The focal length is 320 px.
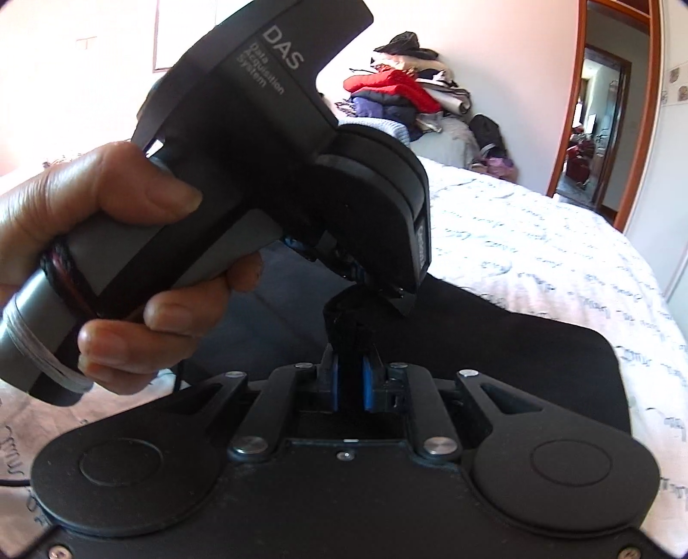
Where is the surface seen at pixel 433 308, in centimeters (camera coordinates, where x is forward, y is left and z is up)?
(23.1, -6.4, -2.1)

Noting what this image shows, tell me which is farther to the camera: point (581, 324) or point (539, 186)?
point (539, 186)

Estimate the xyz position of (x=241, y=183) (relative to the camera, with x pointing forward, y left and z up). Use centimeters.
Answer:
(9.9, 3.5, 3.2)

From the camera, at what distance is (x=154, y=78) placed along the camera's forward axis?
174.1cm

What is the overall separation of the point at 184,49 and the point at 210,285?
2.813 metres

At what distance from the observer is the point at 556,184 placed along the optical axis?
2125 millimetres

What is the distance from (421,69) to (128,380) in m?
2.524

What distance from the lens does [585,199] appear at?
320.8 centimetres

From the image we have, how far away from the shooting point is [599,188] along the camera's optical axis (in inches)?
118.03

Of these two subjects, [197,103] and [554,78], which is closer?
[197,103]

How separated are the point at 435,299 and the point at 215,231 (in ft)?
0.597

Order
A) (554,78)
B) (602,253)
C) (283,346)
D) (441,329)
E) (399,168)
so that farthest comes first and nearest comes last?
(554,78)
(602,253)
(441,329)
(283,346)
(399,168)

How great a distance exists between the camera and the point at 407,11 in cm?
201.7

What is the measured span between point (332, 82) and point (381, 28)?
2.509 ft

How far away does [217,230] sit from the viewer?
0.335ft

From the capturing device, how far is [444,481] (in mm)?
46

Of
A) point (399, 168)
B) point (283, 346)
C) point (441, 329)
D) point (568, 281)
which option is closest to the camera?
point (399, 168)

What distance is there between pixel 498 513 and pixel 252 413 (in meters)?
0.055

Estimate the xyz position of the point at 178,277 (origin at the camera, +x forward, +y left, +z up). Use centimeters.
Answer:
(9.8, 5.7, 0.0)

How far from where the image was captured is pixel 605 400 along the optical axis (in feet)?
0.460

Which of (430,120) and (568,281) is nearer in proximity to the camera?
(568,281)

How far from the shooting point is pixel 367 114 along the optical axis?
193.8 centimetres
